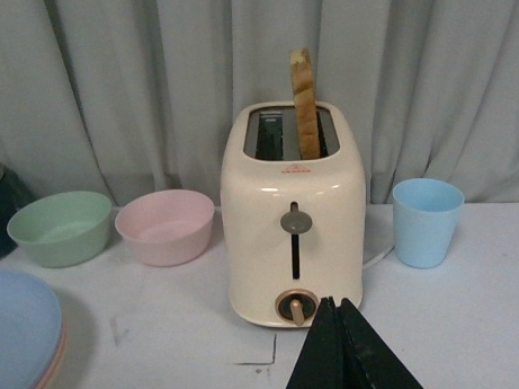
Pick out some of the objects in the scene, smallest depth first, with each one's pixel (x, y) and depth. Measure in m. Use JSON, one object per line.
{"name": "cream toaster", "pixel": [294, 226], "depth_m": 0.341}
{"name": "bread slice", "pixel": [302, 77], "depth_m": 0.396}
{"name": "light blue cup", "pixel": [426, 211], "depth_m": 0.526}
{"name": "green bowl", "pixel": [65, 229], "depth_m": 0.587}
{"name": "pink bowl", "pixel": [172, 227], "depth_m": 0.588}

